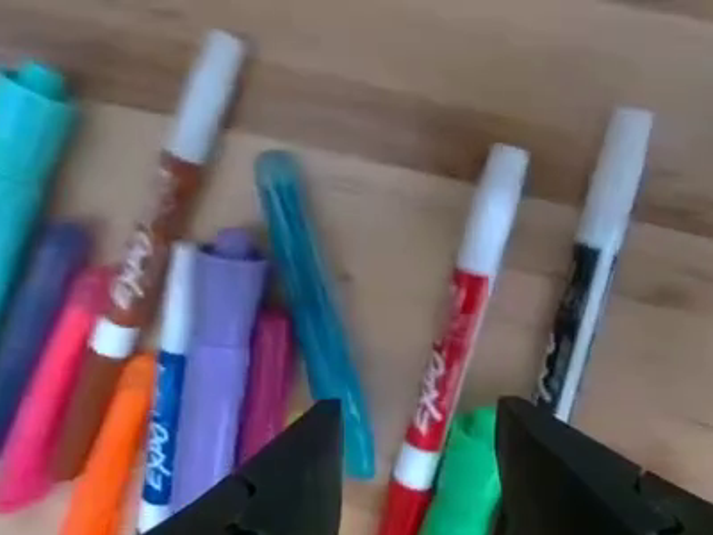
If the purple marker at (230, 264) were picked up and set down at the green marker at (457, 523), it would have traveled across the image to the right.
to line up with the gripper, the black-and-white pen at (615, 179) should go in the frame to the left.
Looking at the image, the black-and-white pen at (615, 179) is positioned relative to the purple marker at (230, 264) in this vertical direction: up.
